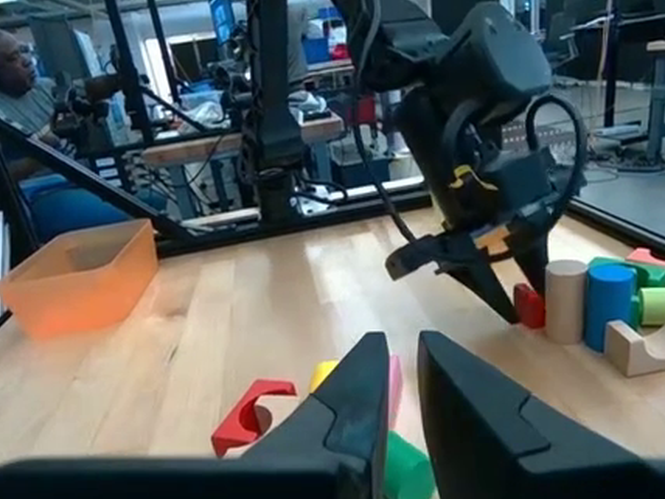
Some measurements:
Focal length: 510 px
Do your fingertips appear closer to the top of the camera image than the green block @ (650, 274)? no
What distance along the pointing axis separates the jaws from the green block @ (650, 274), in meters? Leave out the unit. 0.295
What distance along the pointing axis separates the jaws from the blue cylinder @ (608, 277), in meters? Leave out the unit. 0.241
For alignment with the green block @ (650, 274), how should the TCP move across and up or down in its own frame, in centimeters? right 23.6 and down 9.0
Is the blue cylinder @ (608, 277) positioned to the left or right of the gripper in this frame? right
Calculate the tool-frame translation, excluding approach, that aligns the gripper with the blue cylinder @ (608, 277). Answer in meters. right 0.173 and down 0.072
